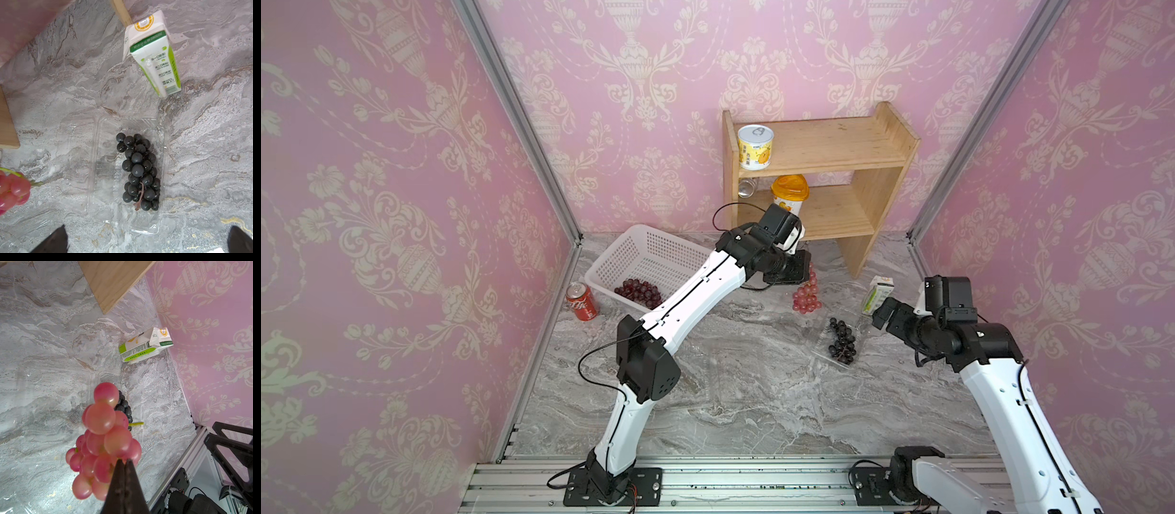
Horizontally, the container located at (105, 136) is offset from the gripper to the left.
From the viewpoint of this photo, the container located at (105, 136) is 13.7 inches away.
